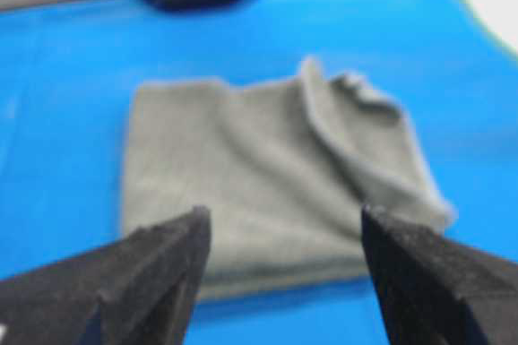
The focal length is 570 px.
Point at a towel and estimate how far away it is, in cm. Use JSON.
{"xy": [269, 168], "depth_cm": 46.3}
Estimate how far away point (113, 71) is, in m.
0.61
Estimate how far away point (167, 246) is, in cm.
11.3
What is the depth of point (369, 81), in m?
0.57
